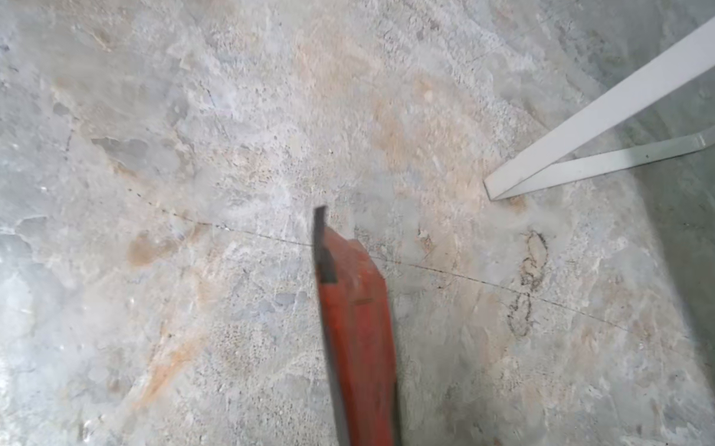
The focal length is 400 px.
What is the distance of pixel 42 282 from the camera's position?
0.438ft

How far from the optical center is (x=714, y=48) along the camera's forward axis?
12.2 cm

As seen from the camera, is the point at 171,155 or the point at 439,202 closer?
the point at 171,155

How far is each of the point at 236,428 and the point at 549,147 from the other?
16.7 cm

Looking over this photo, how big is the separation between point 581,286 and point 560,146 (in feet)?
0.308

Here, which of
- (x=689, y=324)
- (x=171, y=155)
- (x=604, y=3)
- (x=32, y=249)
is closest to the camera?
(x=32, y=249)

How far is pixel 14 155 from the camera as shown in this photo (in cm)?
14.1

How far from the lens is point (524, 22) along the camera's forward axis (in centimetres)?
25.9

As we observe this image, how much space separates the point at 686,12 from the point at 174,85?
0.388 m

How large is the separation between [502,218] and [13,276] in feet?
0.699

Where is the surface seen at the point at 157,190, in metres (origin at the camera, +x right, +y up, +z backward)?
(-0.078, 0.011, -0.155)

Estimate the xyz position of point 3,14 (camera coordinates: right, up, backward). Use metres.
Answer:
(-0.132, 0.071, -0.151)

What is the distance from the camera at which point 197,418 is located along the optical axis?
140 mm

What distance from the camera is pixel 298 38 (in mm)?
196

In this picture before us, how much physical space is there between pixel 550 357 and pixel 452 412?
0.066 metres

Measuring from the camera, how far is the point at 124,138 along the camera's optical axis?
6.13 inches

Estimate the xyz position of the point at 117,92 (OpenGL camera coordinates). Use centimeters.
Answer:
(-9.5, 4.7, -15.9)

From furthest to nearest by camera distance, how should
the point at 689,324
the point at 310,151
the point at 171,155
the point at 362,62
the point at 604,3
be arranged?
the point at 604,3 > the point at 689,324 > the point at 362,62 > the point at 310,151 > the point at 171,155

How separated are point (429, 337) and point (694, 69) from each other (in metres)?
0.129

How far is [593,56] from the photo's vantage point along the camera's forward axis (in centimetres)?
27.7

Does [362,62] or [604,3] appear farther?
[604,3]

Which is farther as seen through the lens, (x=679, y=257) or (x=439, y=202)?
(x=679, y=257)

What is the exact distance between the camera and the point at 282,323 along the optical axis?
0.160 meters
